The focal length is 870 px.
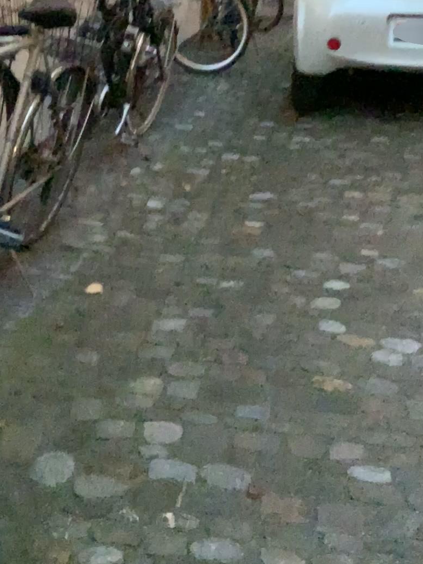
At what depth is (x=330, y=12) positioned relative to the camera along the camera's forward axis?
15.7ft

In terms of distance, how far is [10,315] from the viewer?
2669 mm

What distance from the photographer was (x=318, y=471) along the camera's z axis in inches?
79.4

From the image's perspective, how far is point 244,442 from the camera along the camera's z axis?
212 cm

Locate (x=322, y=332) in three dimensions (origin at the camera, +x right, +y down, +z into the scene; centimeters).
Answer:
(33, 15, 263)

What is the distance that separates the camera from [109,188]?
150 inches

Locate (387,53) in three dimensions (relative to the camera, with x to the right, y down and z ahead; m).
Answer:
(0.98, -1.27, 4.78)

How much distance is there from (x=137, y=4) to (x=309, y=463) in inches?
115

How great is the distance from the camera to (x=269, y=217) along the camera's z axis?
11.6ft

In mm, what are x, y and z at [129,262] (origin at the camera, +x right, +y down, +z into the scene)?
(-289, -70, 3072)

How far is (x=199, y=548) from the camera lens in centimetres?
177

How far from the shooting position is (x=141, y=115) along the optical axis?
4.59 metres

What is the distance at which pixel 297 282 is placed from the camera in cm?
295

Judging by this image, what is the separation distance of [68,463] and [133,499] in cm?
21

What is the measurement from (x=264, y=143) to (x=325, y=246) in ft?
4.85
